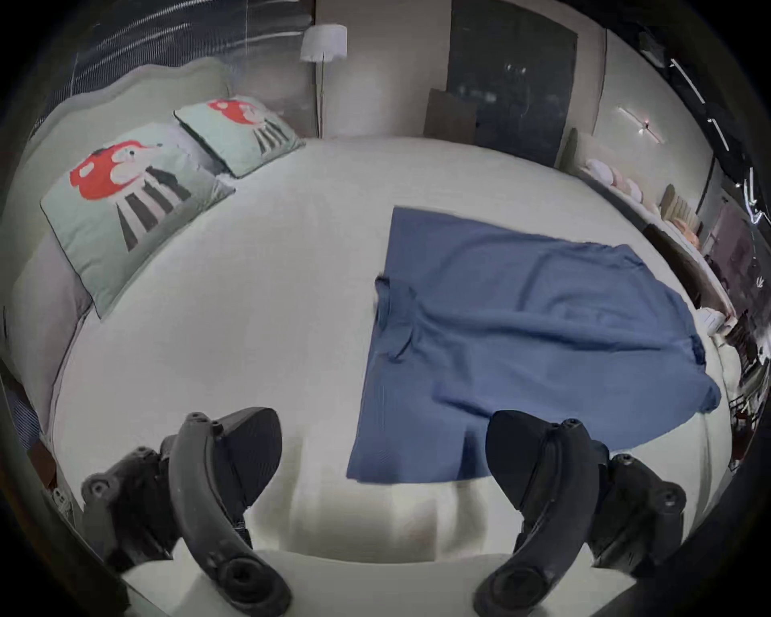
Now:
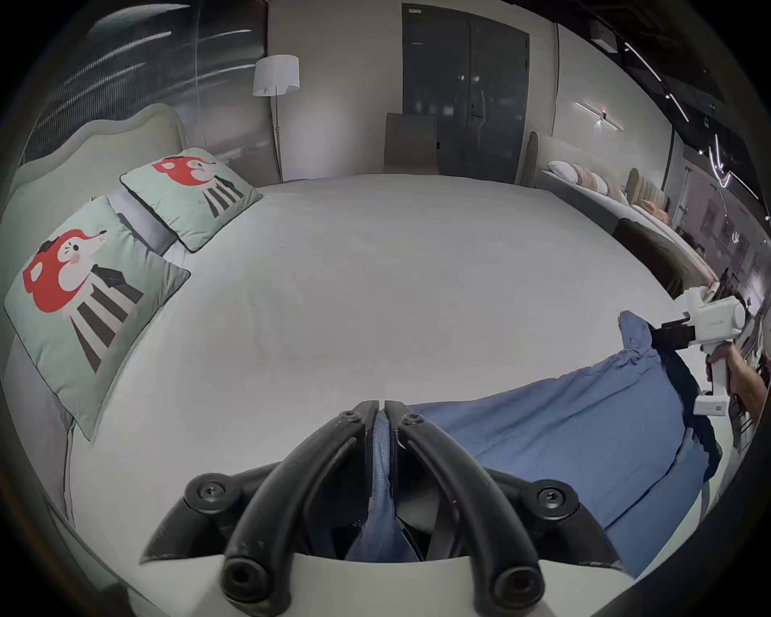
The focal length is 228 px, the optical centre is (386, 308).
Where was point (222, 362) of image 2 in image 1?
[261, 240]
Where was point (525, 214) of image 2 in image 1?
[552, 187]
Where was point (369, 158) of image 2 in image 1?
[408, 131]
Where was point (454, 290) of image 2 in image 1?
[477, 214]
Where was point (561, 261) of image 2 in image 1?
[579, 223]
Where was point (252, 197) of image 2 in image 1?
[296, 143]
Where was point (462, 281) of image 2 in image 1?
[485, 211]
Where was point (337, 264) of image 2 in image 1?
[375, 187]
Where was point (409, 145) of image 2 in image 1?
[450, 121]
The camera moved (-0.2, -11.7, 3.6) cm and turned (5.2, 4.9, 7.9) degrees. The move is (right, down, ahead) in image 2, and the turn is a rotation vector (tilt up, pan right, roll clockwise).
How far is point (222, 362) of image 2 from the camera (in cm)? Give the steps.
Match in image 1: (261, 240)
Lens distortion: too large to triangulate
Depth by eye ≈ 24.3 cm
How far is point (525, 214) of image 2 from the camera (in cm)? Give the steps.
Match in image 1: (552, 187)
Lens distortion: too large to triangulate
Depth by eye ≈ 61.6 cm
